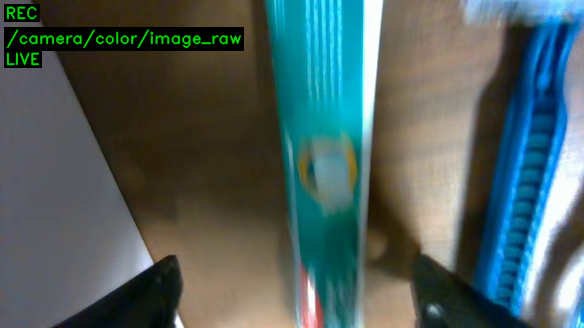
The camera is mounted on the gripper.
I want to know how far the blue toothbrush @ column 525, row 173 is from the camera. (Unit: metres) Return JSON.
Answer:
{"answer_m": 0.074}
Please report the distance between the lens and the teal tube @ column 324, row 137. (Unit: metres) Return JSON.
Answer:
{"answer_m": 0.071}
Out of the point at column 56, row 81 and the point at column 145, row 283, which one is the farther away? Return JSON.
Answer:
{"answer": "point at column 56, row 81"}
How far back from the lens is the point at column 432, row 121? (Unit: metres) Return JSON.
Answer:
{"answer_m": 0.082}
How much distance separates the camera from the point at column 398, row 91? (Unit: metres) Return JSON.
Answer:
{"answer_m": 0.082}
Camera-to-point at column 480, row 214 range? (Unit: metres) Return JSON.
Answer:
{"answer_m": 0.087}
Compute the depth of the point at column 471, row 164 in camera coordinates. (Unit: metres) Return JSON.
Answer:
{"answer_m": 0.083}
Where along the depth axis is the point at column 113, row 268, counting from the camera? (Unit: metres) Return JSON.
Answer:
{"answer_m": 0.106}
